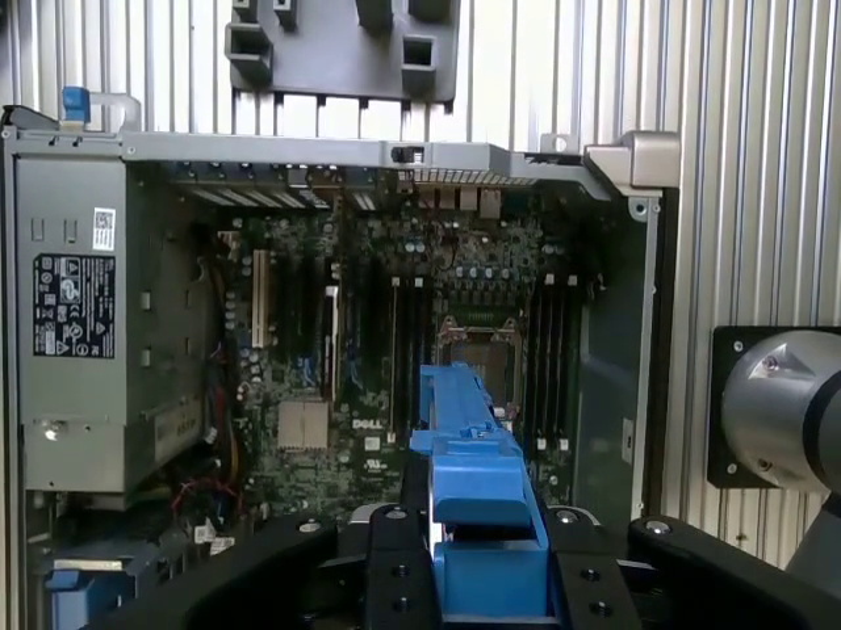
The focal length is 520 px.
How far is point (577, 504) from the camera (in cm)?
47.3
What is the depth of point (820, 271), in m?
0.497
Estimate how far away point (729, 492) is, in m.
0.519
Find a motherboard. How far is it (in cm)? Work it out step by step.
Pixel: (375, 324)
Opposite edges: (234, 364), (566, 341)
Span in the image = sqrt((566 - 234)**2 + (364 - 341)**2) = 333 px
Actual span ~ 30.1 cm
Depth = focal length * actual span / span in the image = 520 * 30.1 / 333 = 47.0 cm
